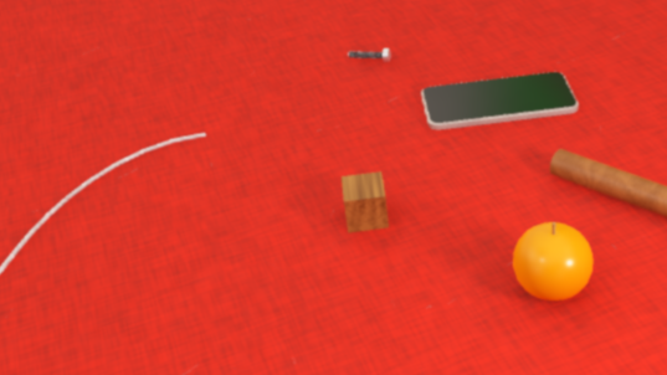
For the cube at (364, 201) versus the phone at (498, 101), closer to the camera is the cube.
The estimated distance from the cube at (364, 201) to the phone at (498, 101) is 22.5 centimetres.
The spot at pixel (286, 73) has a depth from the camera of 103.5 centimetres.
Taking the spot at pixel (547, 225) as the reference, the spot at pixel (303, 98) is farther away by 29.1 centimetres.
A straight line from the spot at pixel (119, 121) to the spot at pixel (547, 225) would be 49.9 centimetres long.
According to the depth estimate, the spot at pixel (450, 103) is 93.4 centimetres from the camera.
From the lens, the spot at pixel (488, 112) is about 91.4 centimetres away.
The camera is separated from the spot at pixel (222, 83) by 103.3 centimetres.
